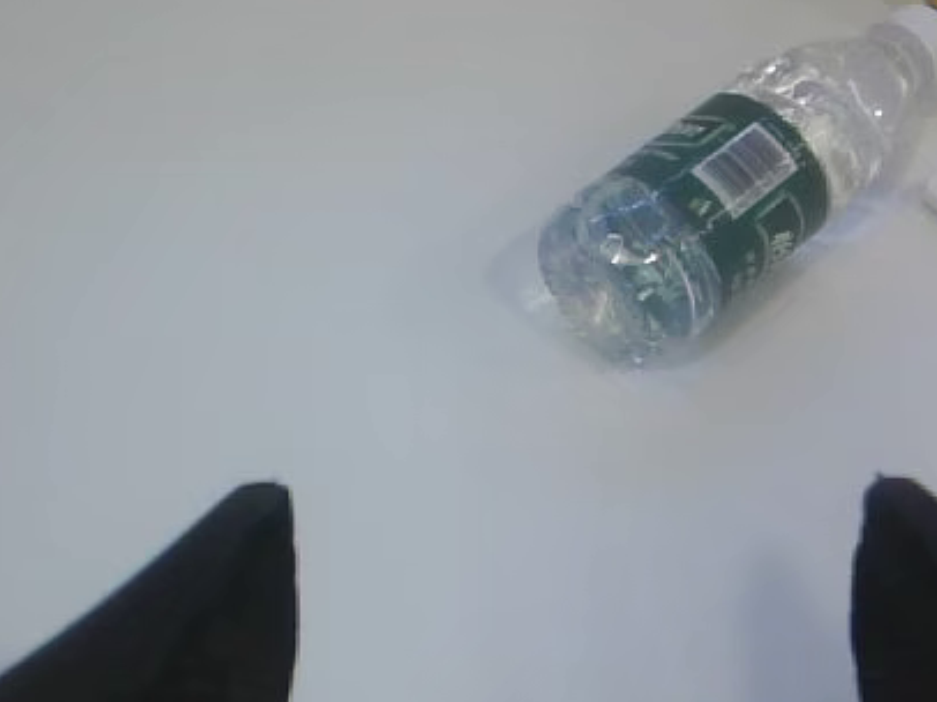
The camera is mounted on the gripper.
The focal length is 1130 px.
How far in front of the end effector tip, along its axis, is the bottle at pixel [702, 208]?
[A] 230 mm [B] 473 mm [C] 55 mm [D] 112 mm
[A]

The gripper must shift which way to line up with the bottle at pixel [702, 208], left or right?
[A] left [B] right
[B]

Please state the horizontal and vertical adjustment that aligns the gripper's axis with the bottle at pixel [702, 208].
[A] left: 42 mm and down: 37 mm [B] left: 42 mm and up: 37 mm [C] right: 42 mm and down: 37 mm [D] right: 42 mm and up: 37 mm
[C]

